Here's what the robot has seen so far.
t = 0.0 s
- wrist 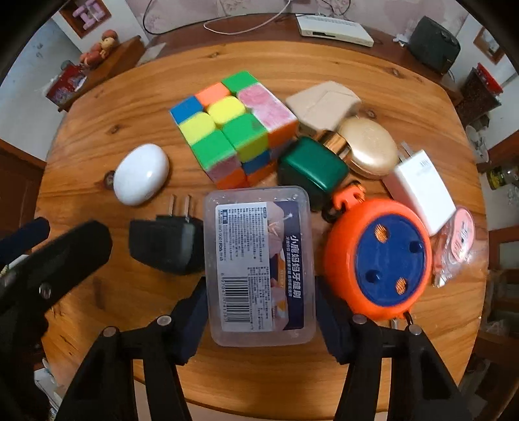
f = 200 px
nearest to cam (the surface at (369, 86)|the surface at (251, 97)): surface at (251, 97)
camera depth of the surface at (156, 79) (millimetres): 167
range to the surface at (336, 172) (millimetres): 100
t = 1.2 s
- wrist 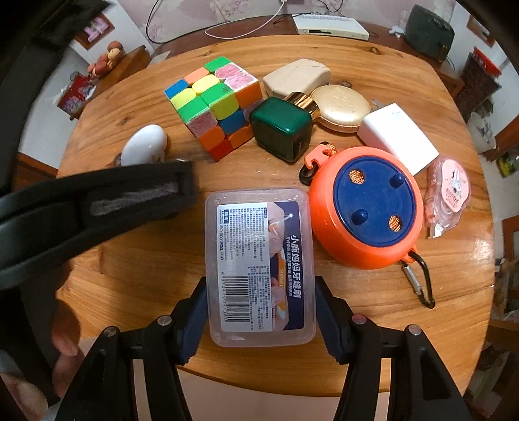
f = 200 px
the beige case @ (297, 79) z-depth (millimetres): 128
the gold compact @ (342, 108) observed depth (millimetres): 126
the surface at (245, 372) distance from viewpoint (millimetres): 122
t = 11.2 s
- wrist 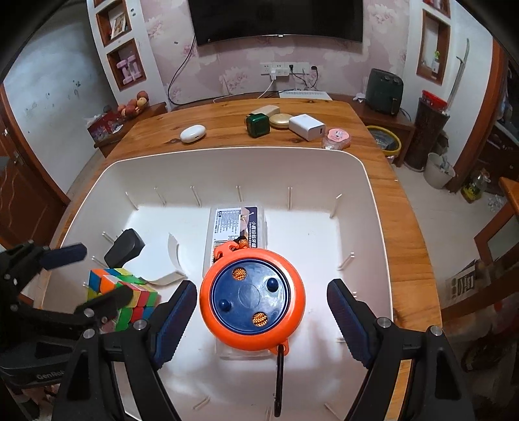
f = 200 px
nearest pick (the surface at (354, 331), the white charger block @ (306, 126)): surface at (354, 331)
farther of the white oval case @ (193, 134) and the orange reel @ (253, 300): white oval case
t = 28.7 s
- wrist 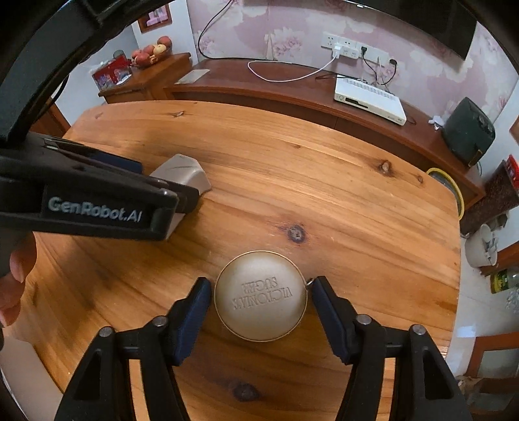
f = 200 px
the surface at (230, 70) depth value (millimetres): 772
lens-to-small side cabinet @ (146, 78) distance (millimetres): 630
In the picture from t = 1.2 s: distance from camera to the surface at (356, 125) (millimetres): 126
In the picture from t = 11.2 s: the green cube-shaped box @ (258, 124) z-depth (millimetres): 321
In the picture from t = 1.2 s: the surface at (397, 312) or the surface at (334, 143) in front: surface at (397, 312)
